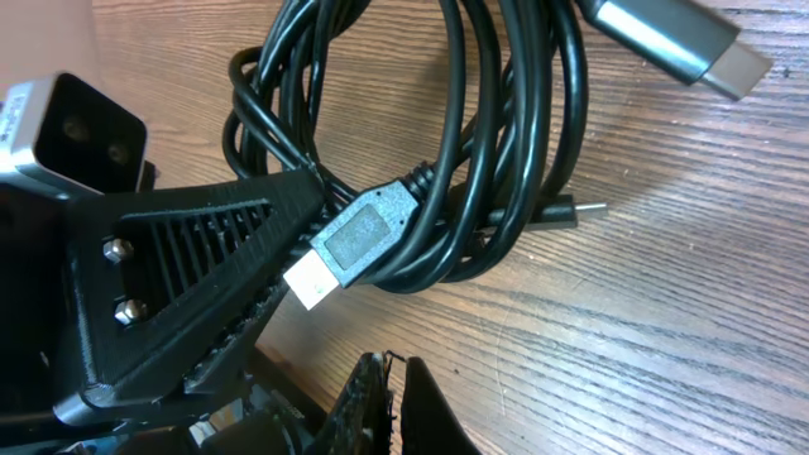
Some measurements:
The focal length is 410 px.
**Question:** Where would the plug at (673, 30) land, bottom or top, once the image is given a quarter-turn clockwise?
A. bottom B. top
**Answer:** A

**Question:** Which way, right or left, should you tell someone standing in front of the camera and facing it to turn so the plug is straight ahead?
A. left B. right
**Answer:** A

